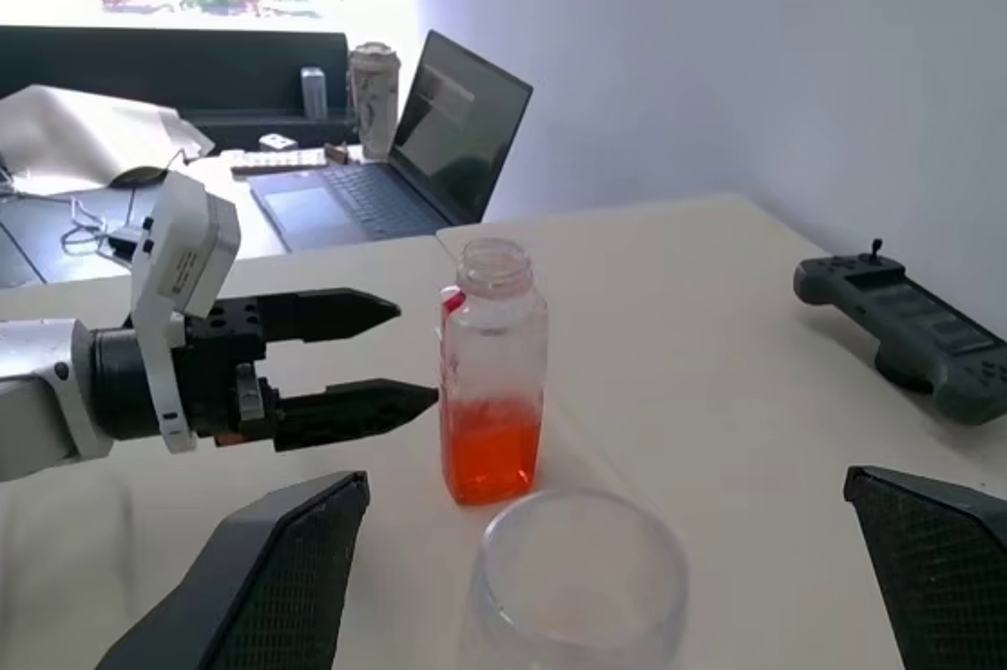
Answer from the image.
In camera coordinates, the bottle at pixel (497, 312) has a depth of 36 centimetres.
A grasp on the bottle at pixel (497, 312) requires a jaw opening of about 6 centimetres.
